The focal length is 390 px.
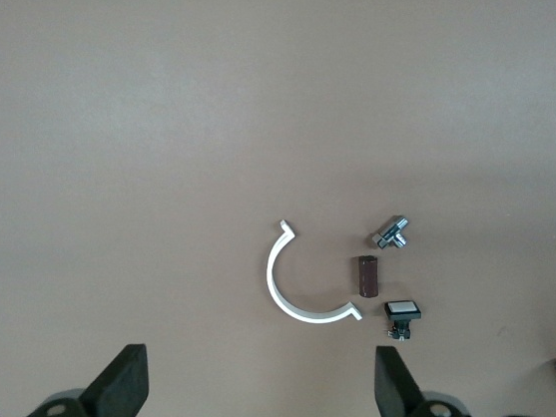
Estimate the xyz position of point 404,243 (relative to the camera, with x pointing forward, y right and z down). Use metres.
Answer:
(0.592, 0.196, 0.055)

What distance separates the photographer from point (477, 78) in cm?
56.4

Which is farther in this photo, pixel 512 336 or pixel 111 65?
pixel 512 336

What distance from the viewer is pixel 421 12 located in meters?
0.550

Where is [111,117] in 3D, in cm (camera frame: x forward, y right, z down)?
(58.2, -24.8, -13.5)

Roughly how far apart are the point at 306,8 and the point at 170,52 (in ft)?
0.671

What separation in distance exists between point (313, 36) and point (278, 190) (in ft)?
0.745

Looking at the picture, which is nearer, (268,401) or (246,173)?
(246,173)

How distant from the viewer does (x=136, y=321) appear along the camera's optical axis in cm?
63.9

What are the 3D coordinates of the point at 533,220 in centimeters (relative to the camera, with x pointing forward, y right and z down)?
(60.0, 40.5, 2.0)

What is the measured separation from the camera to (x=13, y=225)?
2.013ft

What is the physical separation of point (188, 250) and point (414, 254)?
36.2 centimetres

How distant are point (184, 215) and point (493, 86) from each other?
0.503 metres

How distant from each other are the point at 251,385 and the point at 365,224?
1.113 feet

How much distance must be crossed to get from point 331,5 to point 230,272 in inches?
16.72

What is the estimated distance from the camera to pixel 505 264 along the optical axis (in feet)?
2.011

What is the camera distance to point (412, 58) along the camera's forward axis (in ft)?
1.839

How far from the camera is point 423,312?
62.9cm

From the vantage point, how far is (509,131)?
57.6 cm

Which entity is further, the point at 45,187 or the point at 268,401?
the point at 268,401

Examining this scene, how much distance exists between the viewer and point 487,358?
0.643 m
